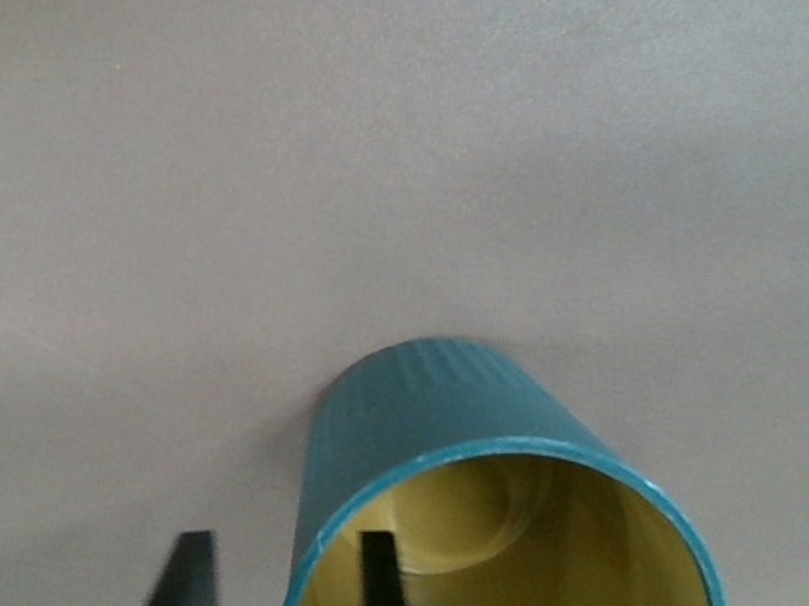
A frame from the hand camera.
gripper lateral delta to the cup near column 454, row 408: Right: 0.037 m.
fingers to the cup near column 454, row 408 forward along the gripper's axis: 0.010 m.
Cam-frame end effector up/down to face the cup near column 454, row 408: Up.
